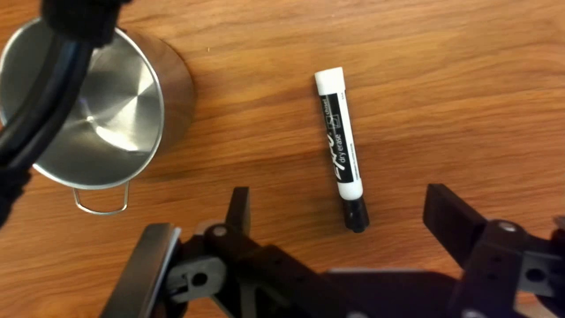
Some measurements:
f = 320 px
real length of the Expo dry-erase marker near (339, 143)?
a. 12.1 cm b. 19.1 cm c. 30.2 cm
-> a. 12.1 cm
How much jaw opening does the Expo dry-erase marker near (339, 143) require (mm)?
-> 17 mm
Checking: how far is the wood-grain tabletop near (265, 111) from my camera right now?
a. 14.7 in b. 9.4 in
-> b. 9.4 in
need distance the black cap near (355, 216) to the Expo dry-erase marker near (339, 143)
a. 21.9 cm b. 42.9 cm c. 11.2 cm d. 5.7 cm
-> d. 5.7 cm
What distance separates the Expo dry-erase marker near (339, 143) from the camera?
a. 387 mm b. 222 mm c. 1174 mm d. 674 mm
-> b. 222 mm
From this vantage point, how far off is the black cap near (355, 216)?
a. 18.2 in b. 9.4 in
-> b. 9.4 in
